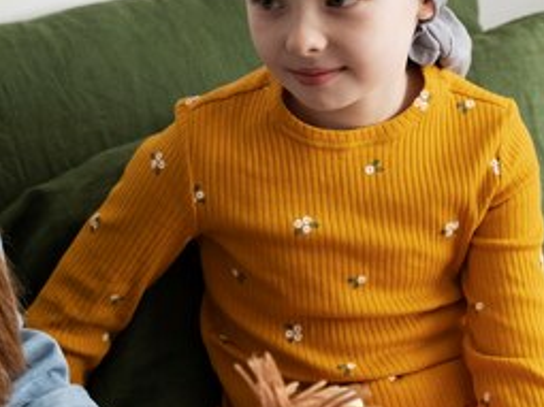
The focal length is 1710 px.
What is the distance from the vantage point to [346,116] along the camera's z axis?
62.5 inches

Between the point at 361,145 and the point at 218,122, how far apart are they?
0.45 ft

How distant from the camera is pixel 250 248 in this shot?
5.22ft

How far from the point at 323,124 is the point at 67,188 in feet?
0.85

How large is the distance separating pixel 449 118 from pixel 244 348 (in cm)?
29

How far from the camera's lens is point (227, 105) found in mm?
1614

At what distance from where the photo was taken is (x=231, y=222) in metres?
1.58

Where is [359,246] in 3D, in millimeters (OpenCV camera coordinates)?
(81, 39, 1577)

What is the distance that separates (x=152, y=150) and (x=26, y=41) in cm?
22

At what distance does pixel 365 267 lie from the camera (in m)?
1.58

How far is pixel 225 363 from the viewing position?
5.33 feet

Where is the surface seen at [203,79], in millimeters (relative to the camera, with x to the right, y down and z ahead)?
(-71, -129, 1789)

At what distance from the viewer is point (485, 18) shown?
2.17 meters

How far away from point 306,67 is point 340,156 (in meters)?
0.13

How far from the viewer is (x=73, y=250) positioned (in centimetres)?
160

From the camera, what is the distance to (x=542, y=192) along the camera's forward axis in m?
1.78

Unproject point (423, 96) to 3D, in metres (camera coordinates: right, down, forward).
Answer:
(0.14, -0.10, 1.61)

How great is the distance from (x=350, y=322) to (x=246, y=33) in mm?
395
